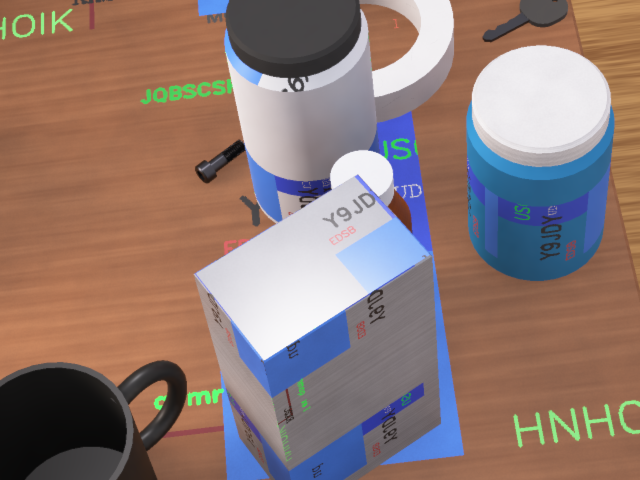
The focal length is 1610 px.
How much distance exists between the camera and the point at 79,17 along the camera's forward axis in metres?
1.012

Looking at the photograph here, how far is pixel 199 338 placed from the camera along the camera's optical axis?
0.873 metres

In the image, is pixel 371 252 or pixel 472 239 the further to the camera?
pixel 472 239

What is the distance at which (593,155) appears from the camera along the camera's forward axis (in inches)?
31.27

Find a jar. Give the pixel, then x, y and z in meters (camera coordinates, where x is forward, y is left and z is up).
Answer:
(299, 94), at (0.796, 0.010, 0.072)

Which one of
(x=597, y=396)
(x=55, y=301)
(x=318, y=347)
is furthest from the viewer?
(x=55, y=301)

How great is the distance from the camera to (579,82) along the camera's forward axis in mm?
798

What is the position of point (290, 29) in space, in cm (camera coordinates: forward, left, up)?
(79.0, 1.4, 10.3)

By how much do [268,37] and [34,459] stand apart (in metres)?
0.247

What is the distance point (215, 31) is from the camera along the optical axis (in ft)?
3.267

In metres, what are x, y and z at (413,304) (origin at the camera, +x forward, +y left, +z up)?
(0.721, -0.042, -0.029)

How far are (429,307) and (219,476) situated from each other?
0.165m

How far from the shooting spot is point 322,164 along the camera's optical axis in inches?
33.27

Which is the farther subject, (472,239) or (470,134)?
(472,239)

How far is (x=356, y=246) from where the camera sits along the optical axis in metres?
0.706

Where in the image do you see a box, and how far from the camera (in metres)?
[327, 337], 0.695 metres

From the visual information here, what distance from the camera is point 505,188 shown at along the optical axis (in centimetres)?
80.6

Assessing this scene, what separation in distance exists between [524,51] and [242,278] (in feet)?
0.684

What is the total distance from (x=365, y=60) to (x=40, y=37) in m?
0.280
